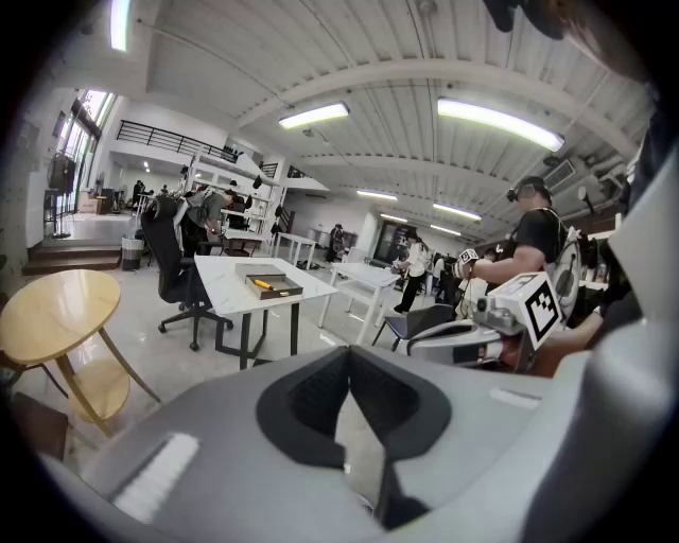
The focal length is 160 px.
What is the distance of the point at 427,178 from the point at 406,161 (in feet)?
2.692

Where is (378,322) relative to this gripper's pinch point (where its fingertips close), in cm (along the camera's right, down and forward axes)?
(51.4, 72.3, 210.2)

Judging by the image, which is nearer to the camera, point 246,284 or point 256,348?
point 246,284

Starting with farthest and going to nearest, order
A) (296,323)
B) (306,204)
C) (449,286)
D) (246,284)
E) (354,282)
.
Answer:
(306,204)
(449,286)
(354,282)
(296,323)
(246,284)

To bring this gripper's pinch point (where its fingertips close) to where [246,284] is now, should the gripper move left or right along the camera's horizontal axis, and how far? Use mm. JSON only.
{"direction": "left", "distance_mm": 475}

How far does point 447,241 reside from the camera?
5.035m

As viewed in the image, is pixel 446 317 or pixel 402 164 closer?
pixel 446 317

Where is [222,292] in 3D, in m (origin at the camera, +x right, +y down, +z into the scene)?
(-0.505, 0.097, 0.579)

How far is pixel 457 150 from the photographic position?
1784 millimetres

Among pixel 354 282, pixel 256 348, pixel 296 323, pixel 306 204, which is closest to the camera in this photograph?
pixel 296 323

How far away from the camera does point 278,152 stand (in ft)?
10.588

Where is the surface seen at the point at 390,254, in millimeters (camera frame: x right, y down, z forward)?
(1678, -527, 5338)

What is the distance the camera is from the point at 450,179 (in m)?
2.739

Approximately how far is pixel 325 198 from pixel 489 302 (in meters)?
5.971

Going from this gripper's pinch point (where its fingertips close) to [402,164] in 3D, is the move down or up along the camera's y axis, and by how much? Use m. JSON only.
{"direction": "up", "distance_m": 2.118}

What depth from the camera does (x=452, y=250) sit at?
16.405 ft

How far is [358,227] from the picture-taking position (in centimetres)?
527.3

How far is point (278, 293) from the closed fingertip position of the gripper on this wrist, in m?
0.660

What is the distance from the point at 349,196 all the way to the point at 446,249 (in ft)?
12.763

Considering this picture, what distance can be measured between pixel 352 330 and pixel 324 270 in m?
2.649

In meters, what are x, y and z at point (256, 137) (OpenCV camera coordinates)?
(-1.885, -2.907, 2.666)

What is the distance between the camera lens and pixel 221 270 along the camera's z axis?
0.766m

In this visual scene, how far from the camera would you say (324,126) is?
7.494ft

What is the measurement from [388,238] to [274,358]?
198.10 inches

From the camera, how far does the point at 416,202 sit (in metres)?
4.593

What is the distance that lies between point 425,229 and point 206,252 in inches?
234.55

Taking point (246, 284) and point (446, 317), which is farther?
point (446, 317)
